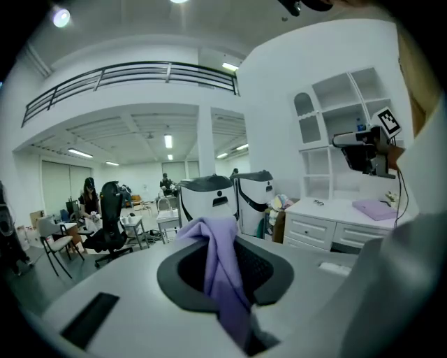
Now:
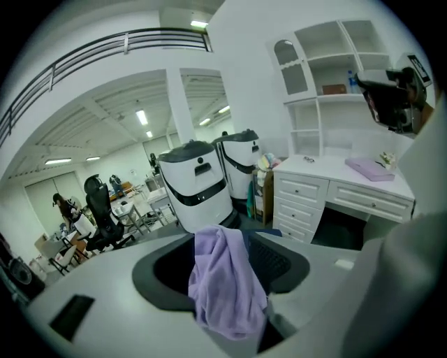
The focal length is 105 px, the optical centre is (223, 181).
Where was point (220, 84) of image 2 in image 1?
[242, 125]
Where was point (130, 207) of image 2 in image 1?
[138, 220]
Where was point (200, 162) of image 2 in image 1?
[219, 195]
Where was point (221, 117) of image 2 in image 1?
[238, 153]
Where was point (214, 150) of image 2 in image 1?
[232, 186]
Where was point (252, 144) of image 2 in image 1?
[266, 184]
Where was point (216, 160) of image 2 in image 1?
[232, 195]
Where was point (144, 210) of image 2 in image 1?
[148, 227]
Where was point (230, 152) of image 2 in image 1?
[245, 188]
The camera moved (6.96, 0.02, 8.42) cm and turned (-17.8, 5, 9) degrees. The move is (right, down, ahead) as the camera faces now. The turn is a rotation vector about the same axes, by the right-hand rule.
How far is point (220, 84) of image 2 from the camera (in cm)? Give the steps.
Match in image 1: (242, 125)
Lens distortion: too large to triangulate
Estimated depth ≈ 246.8 cm
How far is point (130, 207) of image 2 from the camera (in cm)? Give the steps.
Match in image 1: (138, 220)
Lens distortion: too large to triangulate
Estimated depth ≈ 146.9 cm
